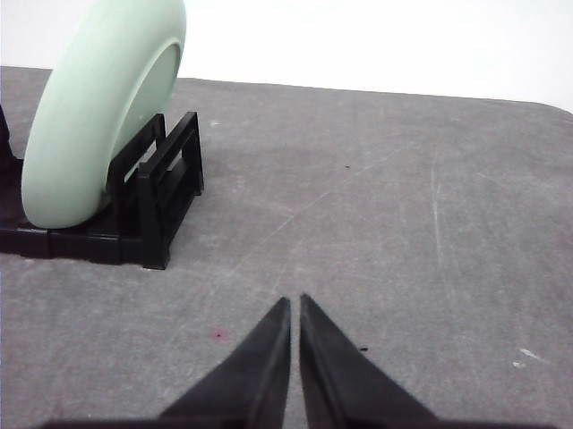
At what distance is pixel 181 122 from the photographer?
33.4 cm

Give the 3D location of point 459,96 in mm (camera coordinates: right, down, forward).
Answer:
(282, -200, 692)

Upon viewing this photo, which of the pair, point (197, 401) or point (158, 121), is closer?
point (197, 401)

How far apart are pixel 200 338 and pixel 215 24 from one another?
0.555 meters

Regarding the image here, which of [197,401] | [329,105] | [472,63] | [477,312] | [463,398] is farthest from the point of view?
[472,63]

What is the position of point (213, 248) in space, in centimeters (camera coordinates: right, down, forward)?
(-6.4, 2.8, 32.0)

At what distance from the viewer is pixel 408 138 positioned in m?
0.528

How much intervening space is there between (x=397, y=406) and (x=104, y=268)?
0.273 m

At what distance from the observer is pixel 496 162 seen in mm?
482

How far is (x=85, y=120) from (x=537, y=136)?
0.566 metres

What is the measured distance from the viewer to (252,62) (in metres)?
0.676

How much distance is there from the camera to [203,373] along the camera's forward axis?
22.9 cm

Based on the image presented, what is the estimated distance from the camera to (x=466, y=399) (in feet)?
0.739

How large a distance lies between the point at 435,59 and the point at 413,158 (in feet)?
0.904

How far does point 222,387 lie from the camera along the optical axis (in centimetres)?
7.5

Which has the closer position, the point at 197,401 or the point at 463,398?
the point at 197,401

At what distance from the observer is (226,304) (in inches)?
10.72

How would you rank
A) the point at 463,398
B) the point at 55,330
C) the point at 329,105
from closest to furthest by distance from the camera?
the point at 463,398, the point at 55,330, the point at 329,105

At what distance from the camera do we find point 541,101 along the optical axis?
2.258 ft

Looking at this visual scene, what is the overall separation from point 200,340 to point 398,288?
0.471 ft

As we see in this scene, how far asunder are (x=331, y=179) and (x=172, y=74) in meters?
0.187

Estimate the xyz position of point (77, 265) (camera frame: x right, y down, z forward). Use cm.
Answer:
(-15.7, 3.8, 29.5)

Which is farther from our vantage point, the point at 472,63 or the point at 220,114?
the point at 472,63
